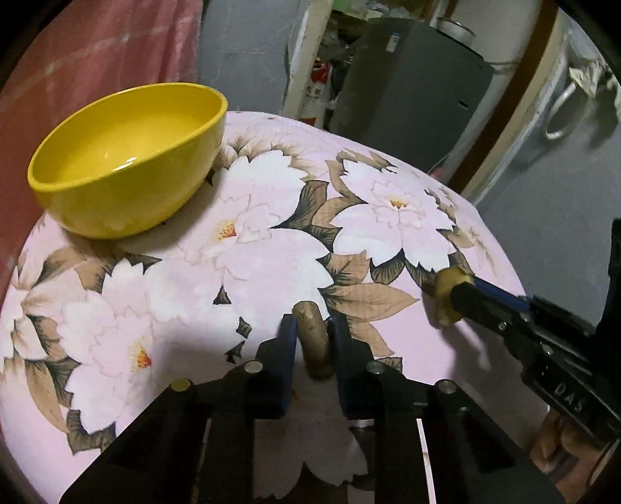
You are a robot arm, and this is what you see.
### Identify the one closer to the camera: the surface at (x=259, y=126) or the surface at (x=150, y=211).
the surface at (x=150, y=211)

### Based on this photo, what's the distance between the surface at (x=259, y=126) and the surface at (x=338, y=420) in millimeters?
224 mm

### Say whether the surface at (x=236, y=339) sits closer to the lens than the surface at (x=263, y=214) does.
yep

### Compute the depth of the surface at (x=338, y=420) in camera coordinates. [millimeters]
94 mm

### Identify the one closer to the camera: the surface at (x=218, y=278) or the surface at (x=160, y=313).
the surface at (x=160, y=313)

